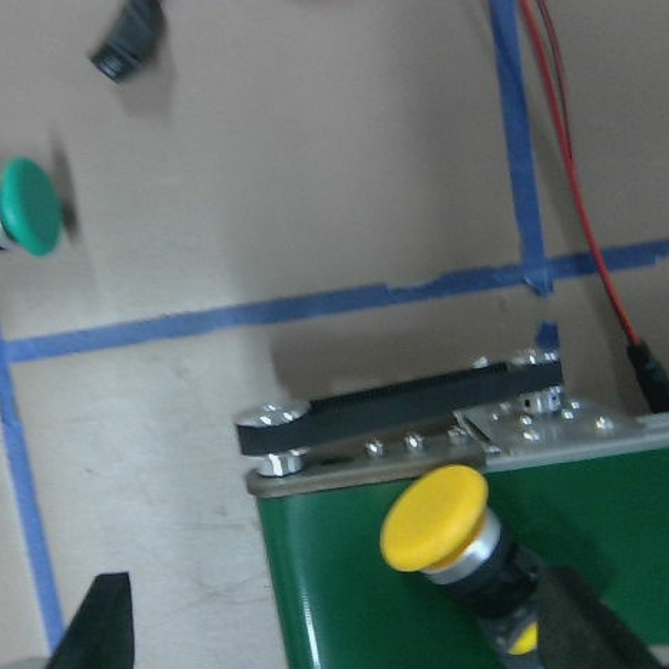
To slide the green button @ (26, 196) to the nearest side edge of the photo, which way should it move, left or right?
left
Would it be wrong to say the gripper is to the left of the green button @ (26, 196) in the wrist camera image?
yes
